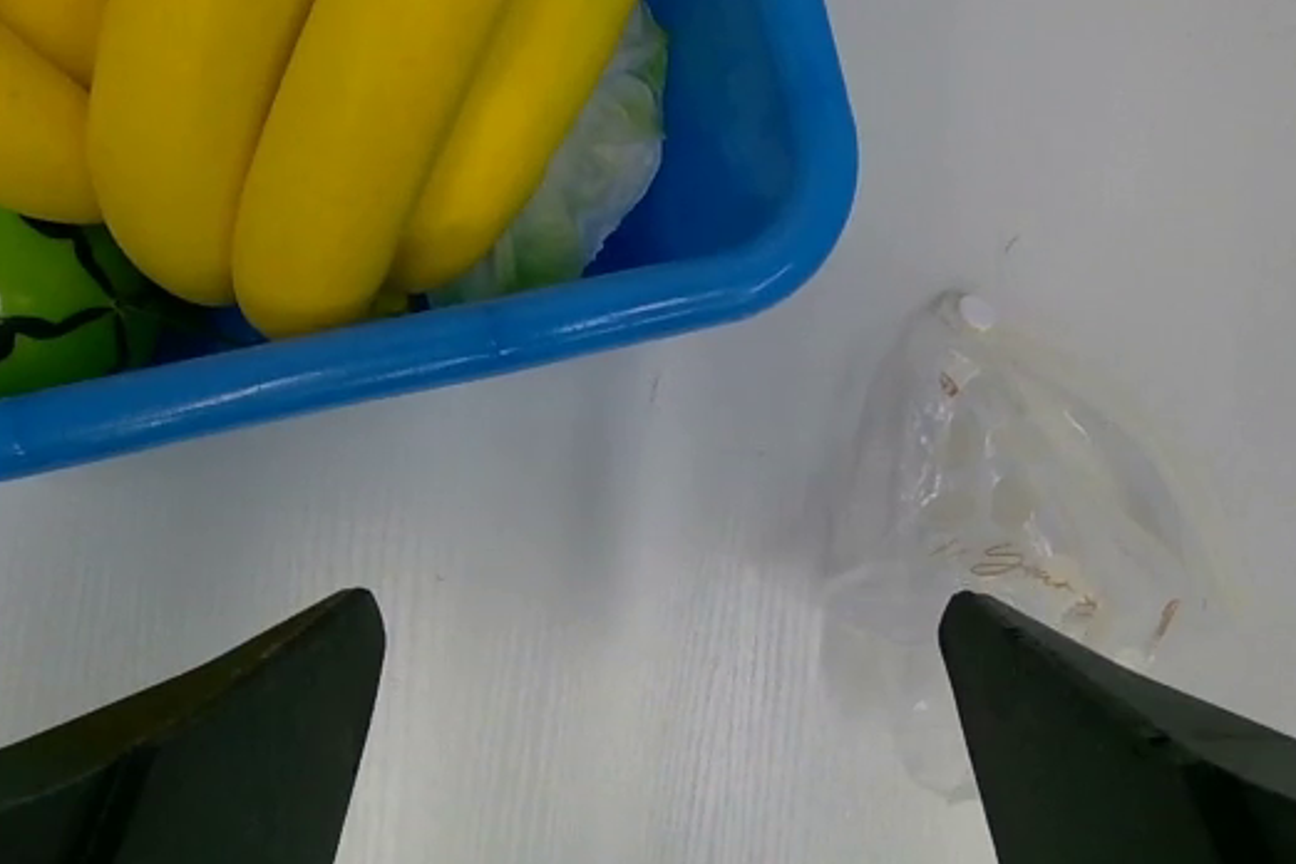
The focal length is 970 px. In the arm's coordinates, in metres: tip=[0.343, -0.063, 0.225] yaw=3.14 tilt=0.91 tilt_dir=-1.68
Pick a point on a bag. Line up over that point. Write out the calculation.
Bag: at (1011, 512)
Going straight down, the gripper lands at: (598, 568)
Error right in the picture ≈ 0.163 m
Error up in the picture ≈ 0.023 m
Picture right, in the arm's axes = (cos(yaw), sin(yaw)) = (cos(3.14), sin(3.14)) = (-1.000, 0.002)
Picture up, in the arm's axes = (-sin(yaw), cos(yaw)) = (-0.002, -1.000)
Move = error right × picture right + error up × picture up = 0.163 × (-1.000, 0.002) + 0.023 × (-0.002, -1.000) = (-0.163, -0.023) m
New position = tip + move = (0.343, -0.063) + (-0.163, -0.023) = (0.180, -0.086) m
Length of the move = √((-0.163)² + (-0.023)²) = 0.165 m
Lined up before the move (within 0.02 m)? 0.165 ≥ 0.02, so no
